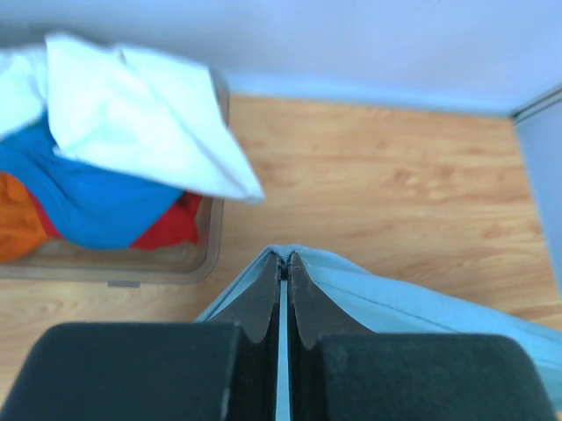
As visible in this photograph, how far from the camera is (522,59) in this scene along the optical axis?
65.5 centimetres

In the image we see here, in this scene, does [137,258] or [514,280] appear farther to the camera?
[514,280]

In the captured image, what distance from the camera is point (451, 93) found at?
0.752 metres

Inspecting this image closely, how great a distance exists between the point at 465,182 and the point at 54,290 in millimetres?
767

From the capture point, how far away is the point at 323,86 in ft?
2.179

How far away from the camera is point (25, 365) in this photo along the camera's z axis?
0.032m

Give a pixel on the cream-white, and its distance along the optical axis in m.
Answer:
(132,113), 0.400 m

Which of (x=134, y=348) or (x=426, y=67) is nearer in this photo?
(x=134, y=348)

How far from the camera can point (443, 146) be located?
738 mm

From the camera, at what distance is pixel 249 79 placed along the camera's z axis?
61.0cm

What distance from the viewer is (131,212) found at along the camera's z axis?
41.9cm

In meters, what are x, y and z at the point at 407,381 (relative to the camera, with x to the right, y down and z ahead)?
(0.011, 0.015, 0.030)

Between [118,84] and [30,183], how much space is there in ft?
0.499

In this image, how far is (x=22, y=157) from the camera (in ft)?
1.279

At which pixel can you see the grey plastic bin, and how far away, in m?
[166, 262], 0.491 m

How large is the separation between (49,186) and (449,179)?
0.701 meters

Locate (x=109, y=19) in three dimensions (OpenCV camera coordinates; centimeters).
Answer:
(-23.8, -25.9, 45.3)

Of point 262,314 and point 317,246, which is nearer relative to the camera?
point 262,314

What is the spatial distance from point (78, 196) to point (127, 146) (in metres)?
0.083
